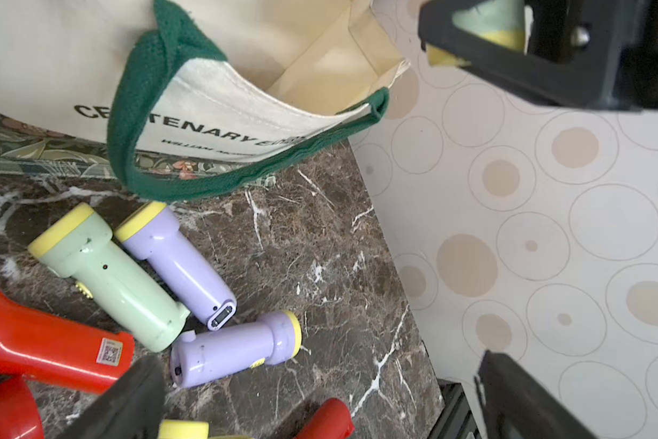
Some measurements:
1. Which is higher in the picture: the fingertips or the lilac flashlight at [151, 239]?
The lilac flashlight at [151, 239] is higher in the picture.
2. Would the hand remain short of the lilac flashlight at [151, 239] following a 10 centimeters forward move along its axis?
yes
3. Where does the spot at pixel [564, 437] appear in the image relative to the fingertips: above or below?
In the image, the spot at pixel [564, 437] is below the fingertips.
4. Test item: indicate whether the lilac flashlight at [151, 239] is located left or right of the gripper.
Left, as far as I can tell.
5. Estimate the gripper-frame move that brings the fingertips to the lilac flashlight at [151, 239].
Move the gripper 13.8 centimeters to the left, 9.3 centimeters down and 17.9 centimeters forward.
